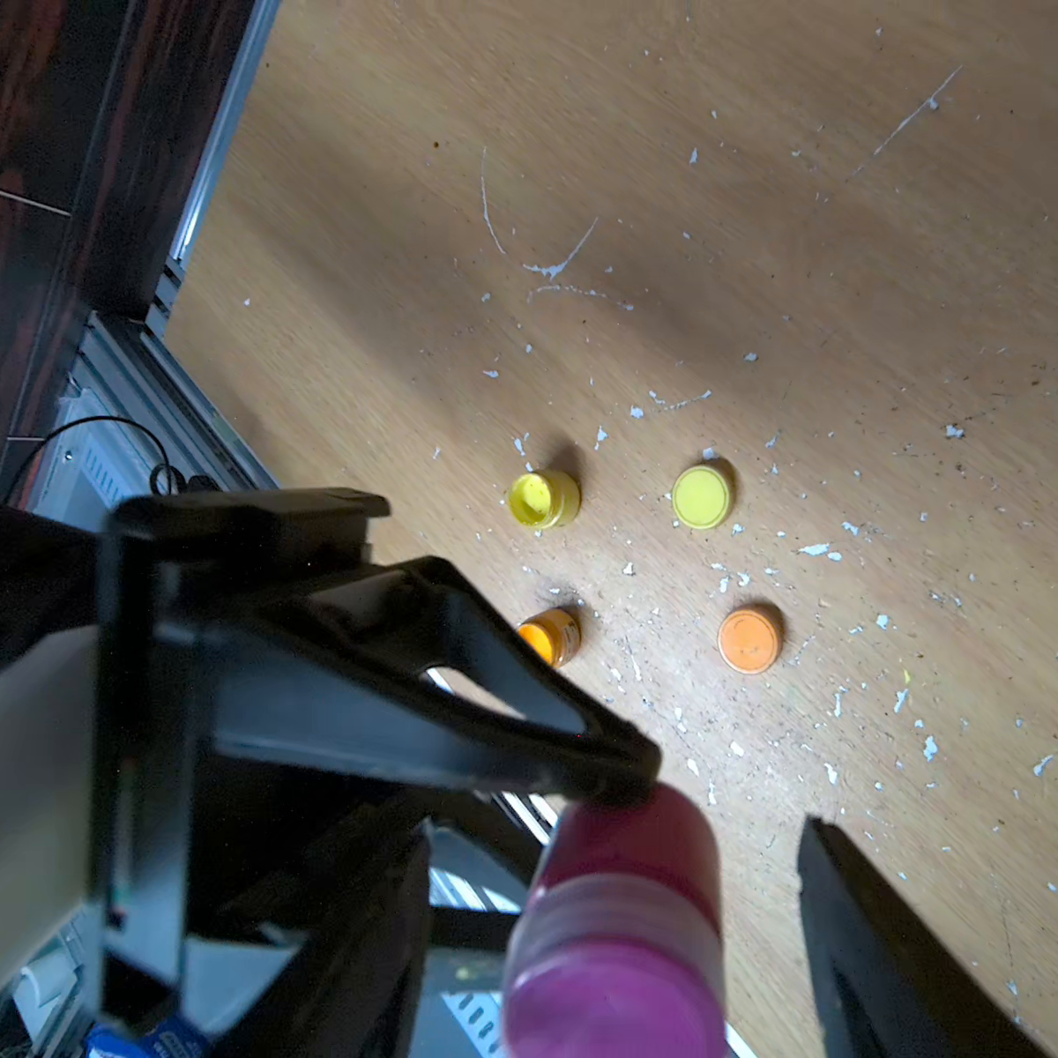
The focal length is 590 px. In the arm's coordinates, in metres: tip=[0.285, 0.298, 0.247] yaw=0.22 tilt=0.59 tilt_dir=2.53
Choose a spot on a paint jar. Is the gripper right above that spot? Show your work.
Paint jar: pixel (616, 949)
Where the gripper would land: (603, 861)
Gap right in the picture ≈ 0.006 m
Gap up in the picture ≈ -0.004 m
Picture right, in the arm's axes = (cos(yaw), sin(yaw)) = (cos(0.22), sin(0.22)) = (0.976, 0.218)
Picture up, in the arm's axes = (-sin(yaw), cos(yaw)) = (-0.218, 0.976)
Move = gap right · picture right + gap up · picture up = 0.006 · (0.976, 0.218) + (-0.004) · (-0.218, 0.976) = (0.007, -0.003) m
Goal = tip + move = (0.285, 0.298) + (0.007, -0.003) = (0.292, 0.295) m
Distance to move = √(0.007² + (-0.003)²) = 0.008 m
Lined up (within 0.02 m)? 0.008 < 0.02, so yes
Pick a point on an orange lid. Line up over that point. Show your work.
Orange lid: pixel (751, 641)
Where the gripper would land: (603, 861)
Gap right in the picture ≈ -0.019 m, ignoring height (the point only appears right of the landing spot because of the viewpoint)
Gap up in the picture ≈ -0.016 m, ignoring height (the point only appears above the landing spot because of the viewpoint)
Picture right, in the arm's axes = (cos(yaw), sin(yaw)) = (cos(0.22), sin(0.22)) = (0.976, 0.218)
Picture up, in the arm's axes = (-sin(yaw), cos(yaw)) = (-0.218, 0.976)
Move = gap right · picture right + gap up · picture up = -0.019 · (0.976, 0.218) + (-0.016) · (-0.218, 0.976) = (-0.015, -0.020) m
Goal = tip + move = (0.285, 0.298) + (-0.015, -0.020) = (0.270, 0.278) m
Distance to move = √((-0.015)² + (-0.020)²) = 0.025 m
Lined up to begin with (within 0.02 m)? 0.025 ≥ 0.02, so no
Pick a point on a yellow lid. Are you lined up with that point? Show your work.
Yellow lid: pixel (704, 487)
Where the gripper would land: (603, 861)
Gap right in the picture ≈ -0.044 m, ignoring height (the point only appears right of the landing spot because of the viewpoint)
Gap up in the picture ≈ 0.060 m
Picture right, in the arm's axes = (cos(yaw), sin(yaw)) = (cos(0.22), sin(0.22)) = (0.976, 0.218)
Picture up, in the arm's axes = (-sin(yaw), cos(yaw)) = (-0.218, 0.976)
Move = gap right · picture right + gap up · picture up = -0.044 · (0.976, 0.218) + 0.060 · (-0.218, 0.976) = (-0.056, 0.049) m
Goal = tip + move = (0.285, 0.298) + (-0.056, 0.049) = (0.229, 0.347) m
Distance to move = √((-0.056)² + 0.049²) = 0.074 m
Lined up (within 0.02 m)? 0.074 ≥ 0.02, so no
